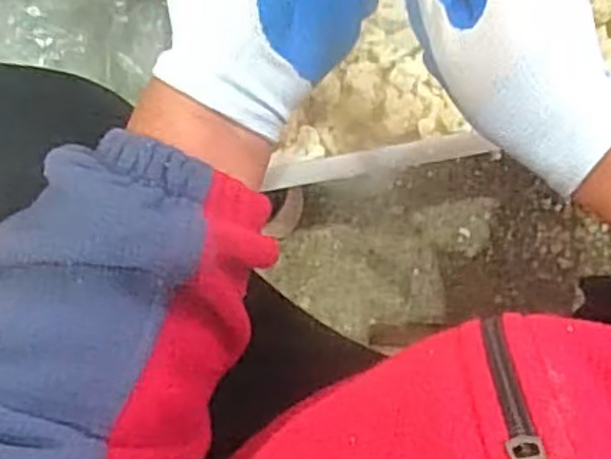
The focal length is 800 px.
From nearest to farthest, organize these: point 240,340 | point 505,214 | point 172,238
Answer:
point 172,238, point 240,340, point 505,214

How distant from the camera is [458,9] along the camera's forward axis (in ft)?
1.162

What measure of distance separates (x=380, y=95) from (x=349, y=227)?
279 millimetres

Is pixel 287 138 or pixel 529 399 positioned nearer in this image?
pixel 529 399

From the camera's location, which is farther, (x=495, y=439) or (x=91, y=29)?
(x=91, y=29)

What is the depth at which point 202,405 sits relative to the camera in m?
0.371

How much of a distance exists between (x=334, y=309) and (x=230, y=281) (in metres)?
0.559

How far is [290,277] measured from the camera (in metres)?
0.900

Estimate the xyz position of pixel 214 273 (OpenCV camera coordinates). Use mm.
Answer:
(-37, 18, 337)

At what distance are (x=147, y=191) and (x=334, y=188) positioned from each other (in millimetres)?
540

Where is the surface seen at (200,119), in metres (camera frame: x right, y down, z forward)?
(-0.047, -0.050, 0.362)

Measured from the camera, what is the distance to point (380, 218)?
0.868 m

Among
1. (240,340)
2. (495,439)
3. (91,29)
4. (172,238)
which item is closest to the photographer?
(495,439)

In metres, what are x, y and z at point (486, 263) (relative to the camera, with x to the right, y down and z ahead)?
(0.196, 0.036, 0.850)

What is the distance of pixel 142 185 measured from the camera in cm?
34.3

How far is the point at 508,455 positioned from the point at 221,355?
0.630ft

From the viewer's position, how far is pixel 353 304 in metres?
0.898

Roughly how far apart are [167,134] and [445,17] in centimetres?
13.6

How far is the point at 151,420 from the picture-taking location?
34.4cm

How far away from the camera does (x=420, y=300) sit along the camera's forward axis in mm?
868

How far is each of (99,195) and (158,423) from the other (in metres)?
0.099

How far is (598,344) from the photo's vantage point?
24.4 centimetres
